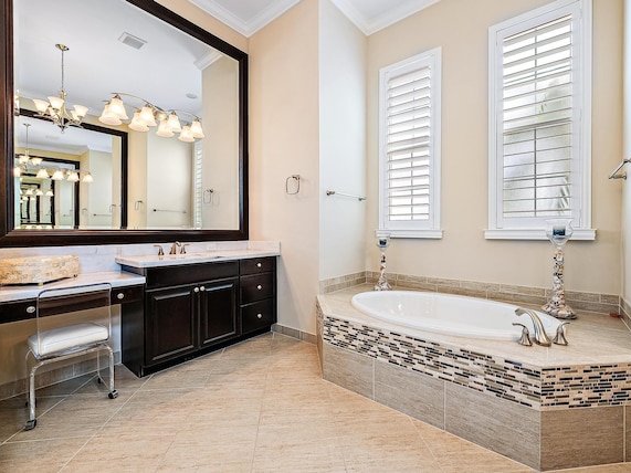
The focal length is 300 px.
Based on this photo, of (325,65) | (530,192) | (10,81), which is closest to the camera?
(10,81)

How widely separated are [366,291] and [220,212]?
1607 millimetres

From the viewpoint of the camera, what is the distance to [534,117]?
223cm

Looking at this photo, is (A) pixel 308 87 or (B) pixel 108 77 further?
(A) pixel 308 87

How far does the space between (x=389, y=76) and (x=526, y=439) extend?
2982mm

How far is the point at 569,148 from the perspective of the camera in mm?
2107

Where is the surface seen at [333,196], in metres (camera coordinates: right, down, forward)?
(0.16, -0.37, 2.75)

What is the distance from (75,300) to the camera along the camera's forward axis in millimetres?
1718

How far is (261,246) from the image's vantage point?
120 inches

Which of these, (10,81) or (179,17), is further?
(179,17)

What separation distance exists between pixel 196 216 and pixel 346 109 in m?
1.74

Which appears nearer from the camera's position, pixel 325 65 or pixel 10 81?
pixel 10 81

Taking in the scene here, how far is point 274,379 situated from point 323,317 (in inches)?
21.2

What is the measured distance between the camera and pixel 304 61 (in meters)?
2.70

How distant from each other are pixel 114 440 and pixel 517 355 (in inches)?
77.8

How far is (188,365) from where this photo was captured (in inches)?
90.3

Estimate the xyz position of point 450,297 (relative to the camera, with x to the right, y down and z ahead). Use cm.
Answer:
(109, 50, 244)

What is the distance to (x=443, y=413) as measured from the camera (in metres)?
1.55

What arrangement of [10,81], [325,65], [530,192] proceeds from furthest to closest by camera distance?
[325,65], [530,192], [10,81]

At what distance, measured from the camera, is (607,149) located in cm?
199

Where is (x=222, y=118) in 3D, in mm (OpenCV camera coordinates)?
(-925, -1174, 3007)

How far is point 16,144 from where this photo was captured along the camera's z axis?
1837mm

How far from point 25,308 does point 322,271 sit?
1913 mm
